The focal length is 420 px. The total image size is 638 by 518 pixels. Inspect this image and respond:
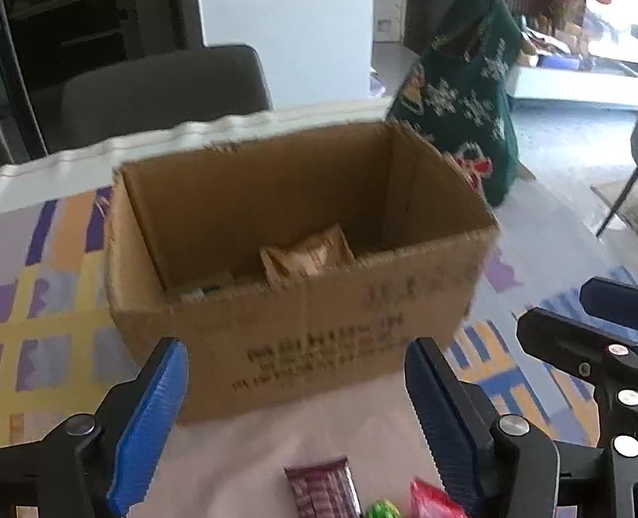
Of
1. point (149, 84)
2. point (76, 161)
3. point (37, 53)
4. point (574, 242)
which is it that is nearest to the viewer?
point (574, 242)

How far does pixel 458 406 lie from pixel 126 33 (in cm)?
172.7

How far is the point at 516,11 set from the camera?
207.6 cm

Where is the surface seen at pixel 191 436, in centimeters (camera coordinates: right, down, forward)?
(-9.7, 13.9, 29.1)

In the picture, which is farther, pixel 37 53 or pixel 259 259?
pixel 37 53

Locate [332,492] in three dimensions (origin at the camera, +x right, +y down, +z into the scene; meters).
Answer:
(0.012, 0.164, 0.258)

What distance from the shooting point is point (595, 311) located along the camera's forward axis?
0.161m

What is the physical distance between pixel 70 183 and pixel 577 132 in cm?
272.7

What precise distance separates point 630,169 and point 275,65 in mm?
2130

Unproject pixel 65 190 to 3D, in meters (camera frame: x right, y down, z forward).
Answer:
(-0.372, -0.098, 0.525)

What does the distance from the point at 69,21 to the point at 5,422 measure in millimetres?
3322

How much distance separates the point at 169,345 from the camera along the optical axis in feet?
0.358

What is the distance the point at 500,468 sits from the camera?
0.228ft

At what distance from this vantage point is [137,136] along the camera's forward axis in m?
0.621

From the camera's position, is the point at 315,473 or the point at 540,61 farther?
the point at 540,61

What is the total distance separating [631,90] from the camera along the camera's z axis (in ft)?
7.457

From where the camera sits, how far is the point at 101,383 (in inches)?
12.44

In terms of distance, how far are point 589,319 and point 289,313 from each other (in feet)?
1.092

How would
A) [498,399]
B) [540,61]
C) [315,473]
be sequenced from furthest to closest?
[540,61] → [498,399] → [315,473]

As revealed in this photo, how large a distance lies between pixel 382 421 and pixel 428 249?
6.12 inches

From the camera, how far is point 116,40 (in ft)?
8.603

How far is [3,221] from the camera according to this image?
473 millimetres

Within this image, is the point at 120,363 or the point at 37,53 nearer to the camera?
the point at 120,363
